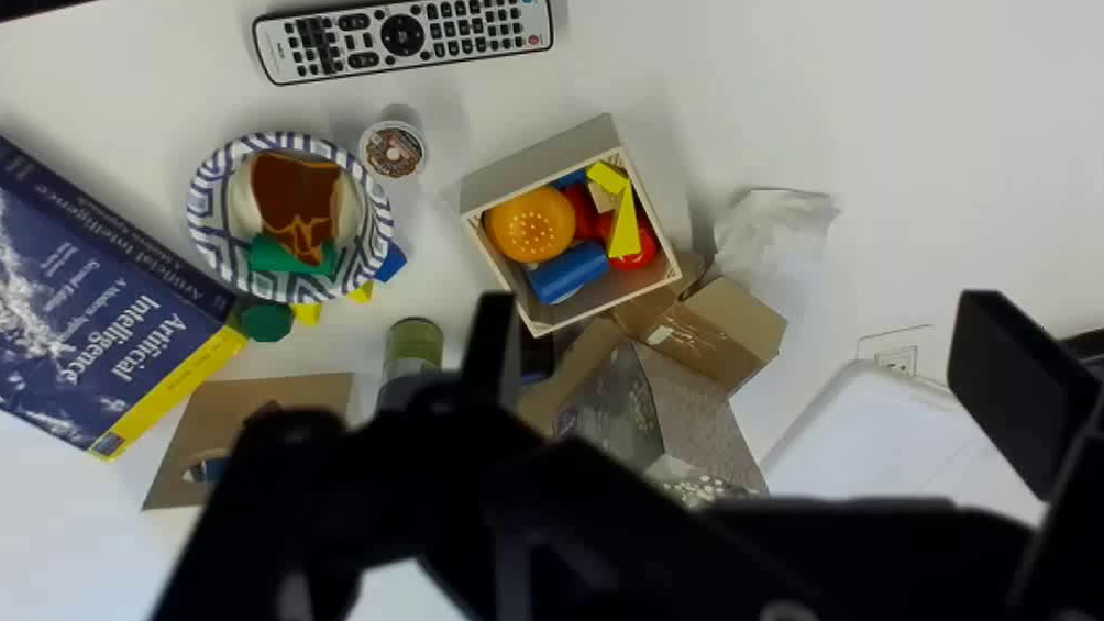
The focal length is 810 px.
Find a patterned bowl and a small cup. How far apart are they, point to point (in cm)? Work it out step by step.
Patterned bowl: at (372, 195), depth ≈ 60.1 cm
Small cup: at (393, 150), depth ≈ 58.4 cm
Difference across the image ≈ 3.7 cm
Depth difference = 60.1 - 58.4 = 1.7 cm
Total distance = √(difference across the image² + depth difference²) = √(3.7² + 1.7²) = 4.1 cm
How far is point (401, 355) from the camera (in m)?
0.67
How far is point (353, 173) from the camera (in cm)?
59.5
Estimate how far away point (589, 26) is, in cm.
59.6
